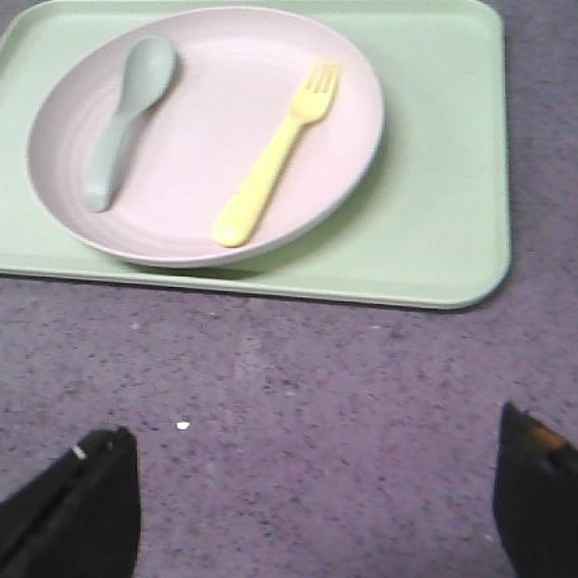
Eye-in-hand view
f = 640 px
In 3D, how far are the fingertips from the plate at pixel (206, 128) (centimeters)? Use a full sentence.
Measured from the fingertips, the plate at pixel (206, 128) is 35.9 centimeters away.

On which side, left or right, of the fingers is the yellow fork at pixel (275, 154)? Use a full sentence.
To line up with the yellow fork at pixel (275, 154), the gripper must shift left.

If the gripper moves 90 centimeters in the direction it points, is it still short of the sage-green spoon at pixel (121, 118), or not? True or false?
False.

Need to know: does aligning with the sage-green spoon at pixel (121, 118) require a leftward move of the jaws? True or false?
True.

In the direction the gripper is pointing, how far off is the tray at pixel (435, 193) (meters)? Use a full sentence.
Only counting the approach direction, the tray at pixel (435, 193) is forward of the fingertip plane by 0.283 meters.

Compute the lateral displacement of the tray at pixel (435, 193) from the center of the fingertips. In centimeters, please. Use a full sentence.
The horizontal offset in the image from the tool tip to the tray at pixel (435, 193) is 7.5 centimeters right.

